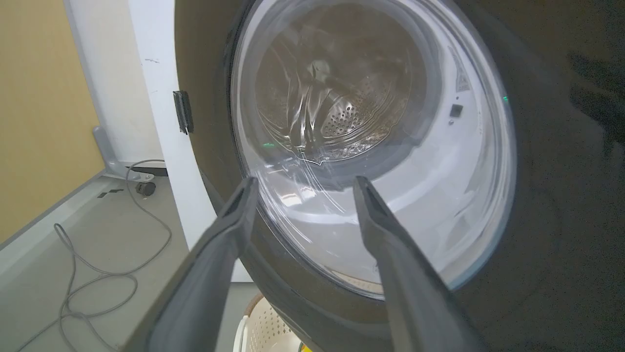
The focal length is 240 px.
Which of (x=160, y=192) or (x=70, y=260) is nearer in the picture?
(x=70, y=260)

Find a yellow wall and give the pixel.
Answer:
(38, 108)

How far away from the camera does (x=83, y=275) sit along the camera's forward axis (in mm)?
619

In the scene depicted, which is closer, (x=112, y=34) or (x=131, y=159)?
(x=112, y=34)

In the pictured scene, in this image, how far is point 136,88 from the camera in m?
0.838

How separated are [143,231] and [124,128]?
0.430 metres

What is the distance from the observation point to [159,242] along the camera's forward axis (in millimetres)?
727

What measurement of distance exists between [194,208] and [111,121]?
0.734 meters

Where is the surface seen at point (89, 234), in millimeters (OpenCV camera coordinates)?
(-714, 212, 744)

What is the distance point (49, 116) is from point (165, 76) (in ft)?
2.254

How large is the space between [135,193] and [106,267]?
35.7 centimetres

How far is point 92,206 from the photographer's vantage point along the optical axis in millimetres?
862

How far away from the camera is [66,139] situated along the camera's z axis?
0.756 meters

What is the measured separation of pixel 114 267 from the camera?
64.7 cm

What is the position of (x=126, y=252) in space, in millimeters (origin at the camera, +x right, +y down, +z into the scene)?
(-545, 246, 693)

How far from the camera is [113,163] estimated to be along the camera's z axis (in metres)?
0.928

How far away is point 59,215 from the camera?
30.26 inches
